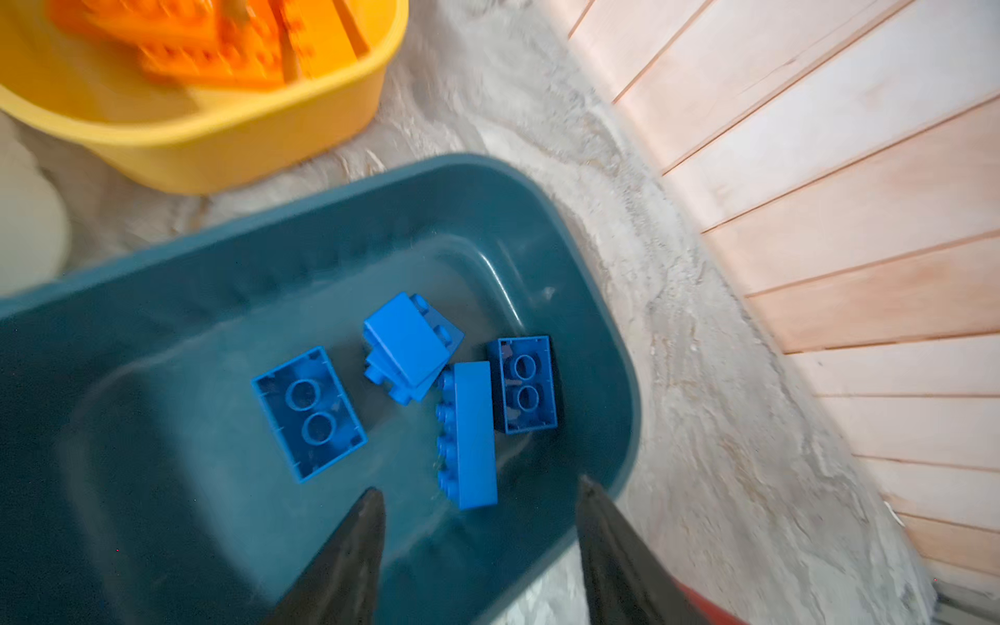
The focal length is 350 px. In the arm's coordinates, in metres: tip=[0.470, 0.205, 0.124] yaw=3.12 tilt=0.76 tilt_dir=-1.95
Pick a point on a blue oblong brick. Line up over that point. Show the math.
Blue oblong brick: at (469, 433)
Spot straight below the gripper: (410, 452)
Offset right in the picture: about 0.023 m
Offset up in the picture: about 0.011 m
Picture right, in the arm's axes = (cos(yaw), sin(yaw)) = (cos(3.12), sin(3.12)) = (-1.000, 0.022)
Picture up, in the arm's axes = (-sin(yaw), cos(yaw)) = (-0.022, -1.000)
Move = offset right * picture right + offset up * picture up = 0.023 * (-1.000, 0.022) + 0.011 * (-0.022, -1.000) = (-0.023, -0.010) m
New position = tip + move = (0.470, 0.205) + (-0.023, -0.010) = (0.447, 0.195) m
Distance to move = sqrt((-0.023)^2 + (-0.010)^2) = 0.025 m
Lined up to begin with (within 0.02 m)? 0.025 >= 0.02, so no
